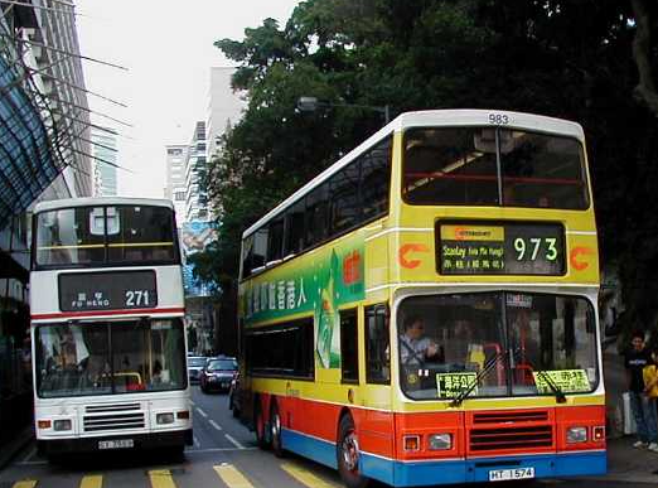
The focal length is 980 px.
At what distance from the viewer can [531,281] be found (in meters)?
11.1

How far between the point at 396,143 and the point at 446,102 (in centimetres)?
1516

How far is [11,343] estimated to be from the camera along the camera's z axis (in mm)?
27637

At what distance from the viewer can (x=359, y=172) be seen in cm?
1251

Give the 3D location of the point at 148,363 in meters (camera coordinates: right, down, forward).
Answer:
(-3.04, 2.01, 16.49)

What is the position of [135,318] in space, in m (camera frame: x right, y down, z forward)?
(-3.23, 1.24, 16.37)

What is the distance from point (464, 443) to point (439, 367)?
2.84ft

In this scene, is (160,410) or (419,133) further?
(160,410)

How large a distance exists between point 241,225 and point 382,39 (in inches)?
352

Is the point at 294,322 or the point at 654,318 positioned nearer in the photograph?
the point at 294,322

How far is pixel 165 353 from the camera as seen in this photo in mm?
16562

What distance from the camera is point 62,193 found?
2055 inches

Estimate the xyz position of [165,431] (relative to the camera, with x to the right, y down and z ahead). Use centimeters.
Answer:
(-270, 311, 1625)

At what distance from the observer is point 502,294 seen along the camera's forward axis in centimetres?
1098

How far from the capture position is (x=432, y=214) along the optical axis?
10.9m

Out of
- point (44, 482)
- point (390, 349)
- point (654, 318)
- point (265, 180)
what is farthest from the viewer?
point (265, 180)

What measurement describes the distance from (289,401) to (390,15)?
14813 mm

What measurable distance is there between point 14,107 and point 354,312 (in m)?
10.9

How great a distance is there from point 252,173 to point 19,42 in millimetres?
20007

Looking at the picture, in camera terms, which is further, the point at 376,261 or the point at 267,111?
the point at 267,111

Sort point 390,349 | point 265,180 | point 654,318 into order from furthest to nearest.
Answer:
1. point 265,180
2. point 654,318
3. point 390,349

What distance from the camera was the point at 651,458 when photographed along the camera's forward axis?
14.6m

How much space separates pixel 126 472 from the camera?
16356mm
